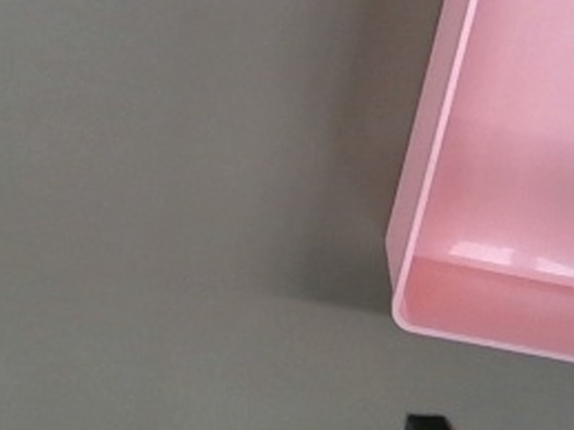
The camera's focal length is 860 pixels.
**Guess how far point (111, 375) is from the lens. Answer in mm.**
Somewhere near 634 millimeters.

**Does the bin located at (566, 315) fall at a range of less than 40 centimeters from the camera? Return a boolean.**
false

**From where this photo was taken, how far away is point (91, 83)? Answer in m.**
It's about 0.562 meters away.

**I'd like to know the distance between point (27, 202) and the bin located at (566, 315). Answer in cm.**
The distance is about 36.7 centimeters.

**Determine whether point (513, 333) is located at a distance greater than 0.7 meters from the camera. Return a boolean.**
false

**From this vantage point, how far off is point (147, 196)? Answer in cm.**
Close to 59.0 centimeters.

